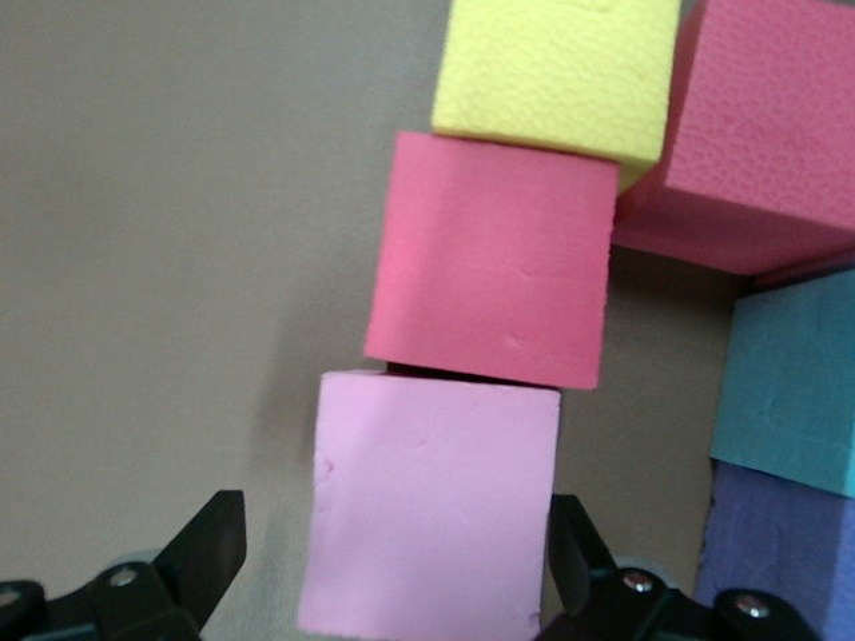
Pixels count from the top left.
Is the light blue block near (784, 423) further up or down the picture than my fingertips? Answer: up
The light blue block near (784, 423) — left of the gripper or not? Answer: nope
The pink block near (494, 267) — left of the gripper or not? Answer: nope
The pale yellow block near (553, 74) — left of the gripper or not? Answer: nope
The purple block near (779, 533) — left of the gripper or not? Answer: nope
